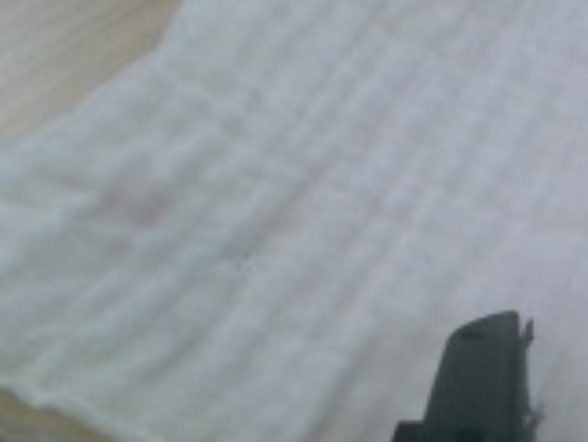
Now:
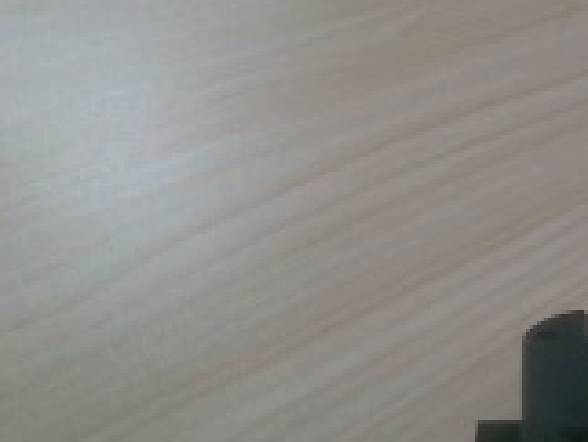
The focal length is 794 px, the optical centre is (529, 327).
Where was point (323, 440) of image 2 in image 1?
out of view
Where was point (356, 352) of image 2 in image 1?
out of view
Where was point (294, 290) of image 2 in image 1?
out of view
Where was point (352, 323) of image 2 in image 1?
out of view
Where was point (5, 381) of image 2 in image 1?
out of view
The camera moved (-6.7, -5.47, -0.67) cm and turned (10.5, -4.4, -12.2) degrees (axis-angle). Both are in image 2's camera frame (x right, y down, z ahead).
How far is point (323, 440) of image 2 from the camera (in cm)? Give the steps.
Same point in image 1: out of view, so can't triangulate
Depth by eye ≈ 17.5 cm
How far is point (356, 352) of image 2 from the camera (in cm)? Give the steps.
Same point in image 1: out of view, so can't triangulate
Depth by eye ≈ 19.2 cm
